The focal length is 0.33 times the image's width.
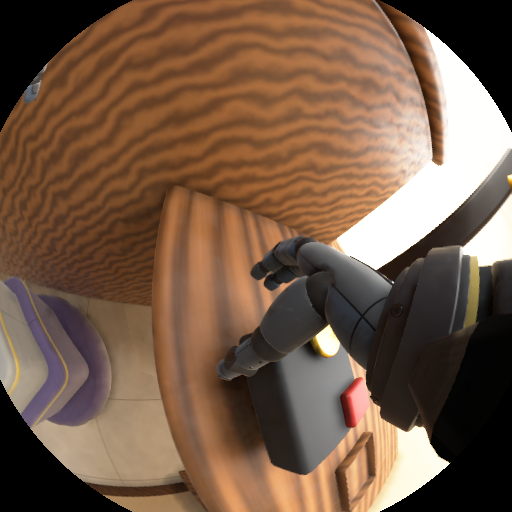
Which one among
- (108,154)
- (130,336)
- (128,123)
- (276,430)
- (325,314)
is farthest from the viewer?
(130,336)

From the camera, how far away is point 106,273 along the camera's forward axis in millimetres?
405

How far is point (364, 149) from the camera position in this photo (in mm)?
253

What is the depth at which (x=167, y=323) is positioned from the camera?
0.14m

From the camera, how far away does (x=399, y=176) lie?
1.056 feet

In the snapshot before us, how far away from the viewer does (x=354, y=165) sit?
0.29 metres

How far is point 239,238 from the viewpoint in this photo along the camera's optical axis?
285 mm

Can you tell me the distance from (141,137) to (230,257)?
230 millimetres

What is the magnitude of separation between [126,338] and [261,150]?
0.93m

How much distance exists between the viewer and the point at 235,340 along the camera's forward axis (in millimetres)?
180

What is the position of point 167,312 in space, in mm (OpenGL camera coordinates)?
(-90, -57, -151)

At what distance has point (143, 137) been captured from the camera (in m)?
0.17

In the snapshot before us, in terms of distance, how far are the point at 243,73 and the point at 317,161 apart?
20.4cm

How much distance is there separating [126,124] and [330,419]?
1.393 feet

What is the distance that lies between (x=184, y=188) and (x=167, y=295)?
0.19 metres

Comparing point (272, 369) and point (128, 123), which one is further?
point (128, 123)

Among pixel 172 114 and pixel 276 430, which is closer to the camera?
pixel 276 430

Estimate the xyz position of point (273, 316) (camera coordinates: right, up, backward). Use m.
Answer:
(0.008, -0.028, -0.076)

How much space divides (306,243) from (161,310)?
0.489ft

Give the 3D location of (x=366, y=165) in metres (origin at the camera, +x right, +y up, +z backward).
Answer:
(0.246, 0.202, -0.289)

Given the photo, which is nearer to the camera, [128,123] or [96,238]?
[128,123]

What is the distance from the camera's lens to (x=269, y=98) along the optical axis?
0.542 feet

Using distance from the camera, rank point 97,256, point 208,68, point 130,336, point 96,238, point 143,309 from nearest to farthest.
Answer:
point 208,68 → point 96,238 → point 97,256 → point 130,336 → point 143,309
